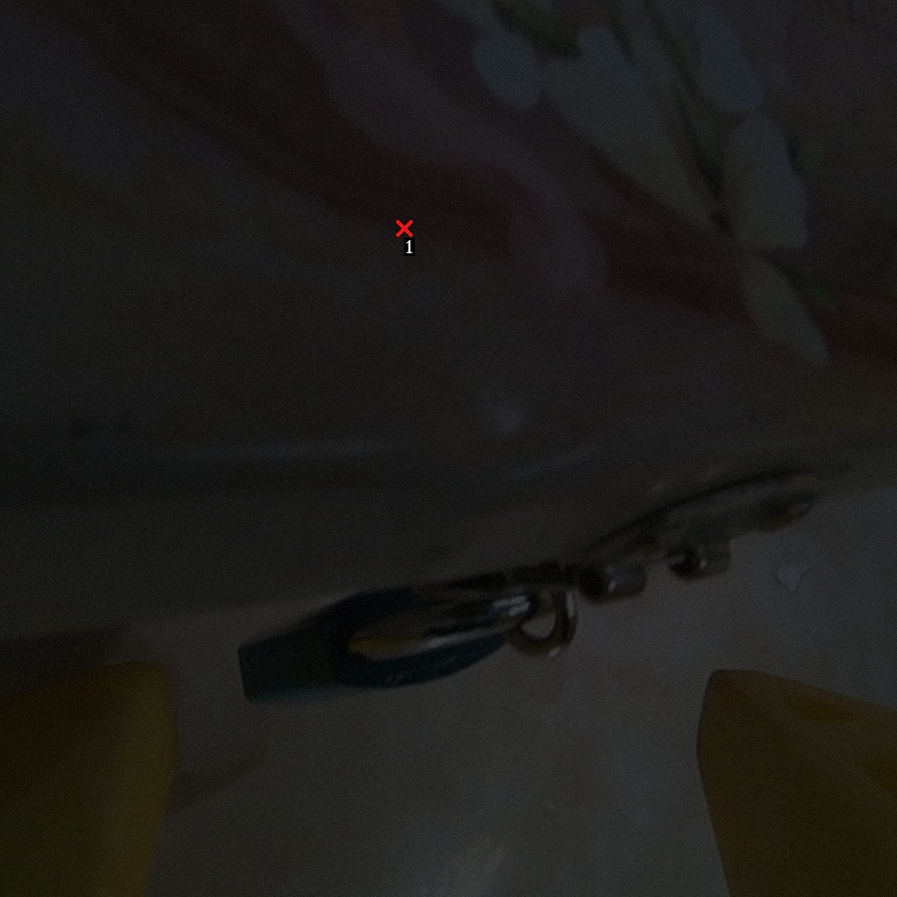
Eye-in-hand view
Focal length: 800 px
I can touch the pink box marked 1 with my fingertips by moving 0.2 cm to the left, 6.3 cm up and 3.1 cm back.
